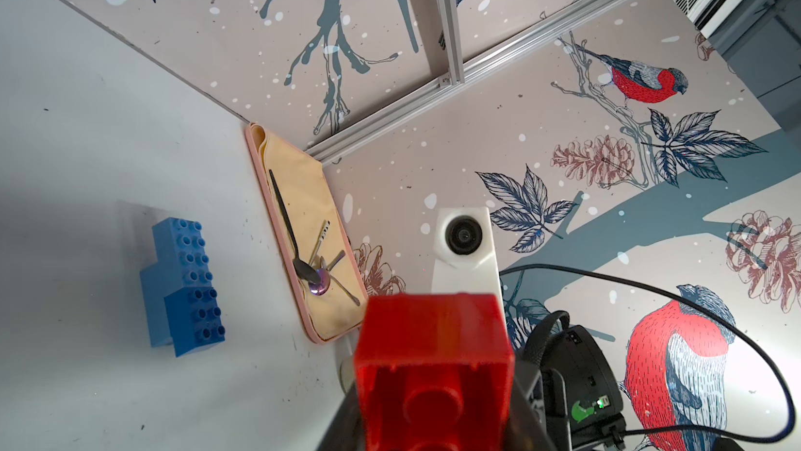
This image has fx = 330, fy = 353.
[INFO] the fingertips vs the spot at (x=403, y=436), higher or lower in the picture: Higher.
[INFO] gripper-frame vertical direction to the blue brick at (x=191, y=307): Down.
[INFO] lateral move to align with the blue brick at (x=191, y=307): Left by 0.199 m.
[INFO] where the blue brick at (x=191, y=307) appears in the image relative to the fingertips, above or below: Above.
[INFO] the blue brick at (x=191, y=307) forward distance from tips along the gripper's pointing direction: 0.142 m.
